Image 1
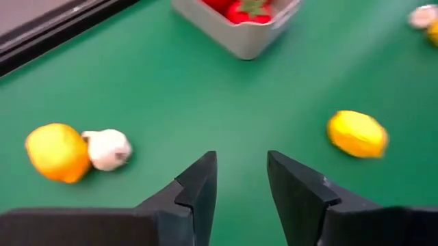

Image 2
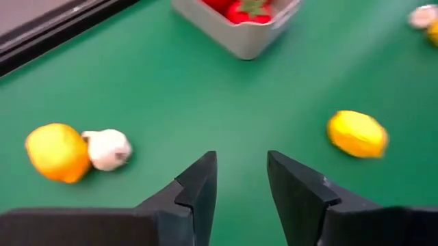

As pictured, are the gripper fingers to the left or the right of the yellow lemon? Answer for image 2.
right

